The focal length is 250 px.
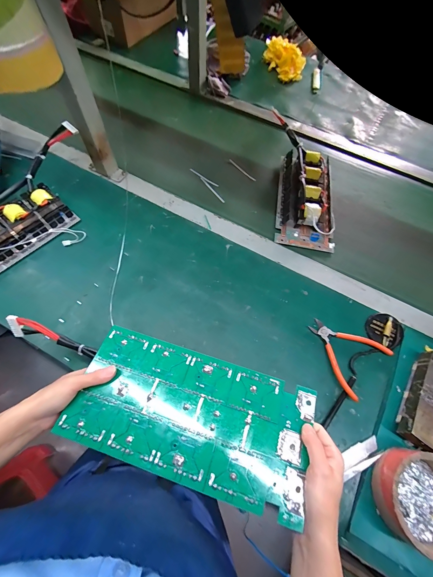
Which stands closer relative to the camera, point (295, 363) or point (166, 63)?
point (295, 363)

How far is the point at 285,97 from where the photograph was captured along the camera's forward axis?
2.723ft

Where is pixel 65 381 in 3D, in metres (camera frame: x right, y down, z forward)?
(-0.179, 0.110, 0.299)

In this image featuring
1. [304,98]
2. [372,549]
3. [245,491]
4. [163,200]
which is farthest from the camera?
[304,98]

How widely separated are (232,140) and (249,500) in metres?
0.791

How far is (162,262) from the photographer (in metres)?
0.544

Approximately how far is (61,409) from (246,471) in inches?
8.78

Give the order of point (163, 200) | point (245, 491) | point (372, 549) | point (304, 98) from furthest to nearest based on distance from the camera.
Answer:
1. point (304, 98)
2. point (163, 200)
3. point (372, 549)
4. point (245, 491)

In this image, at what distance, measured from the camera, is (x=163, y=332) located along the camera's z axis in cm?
48.7

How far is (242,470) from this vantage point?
27.6cm

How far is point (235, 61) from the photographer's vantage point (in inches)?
13.54

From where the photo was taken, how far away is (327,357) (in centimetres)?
47.7

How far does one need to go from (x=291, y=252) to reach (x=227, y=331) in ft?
0.787

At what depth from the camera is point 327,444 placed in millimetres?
291

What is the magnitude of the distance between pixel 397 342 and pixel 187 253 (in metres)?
0.457

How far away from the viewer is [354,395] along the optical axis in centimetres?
43.9

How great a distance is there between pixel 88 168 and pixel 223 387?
0.640 metres

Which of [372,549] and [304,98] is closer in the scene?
[372,549]

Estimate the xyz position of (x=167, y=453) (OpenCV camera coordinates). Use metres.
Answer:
(-0.054, 0.185, 0.282)

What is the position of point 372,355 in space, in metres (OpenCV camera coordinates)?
(0.298, 0.129, 0.481)

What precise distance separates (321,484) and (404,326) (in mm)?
391

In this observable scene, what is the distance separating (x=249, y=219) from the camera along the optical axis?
0.614 m

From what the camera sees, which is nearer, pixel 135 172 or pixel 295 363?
pixel 295 363
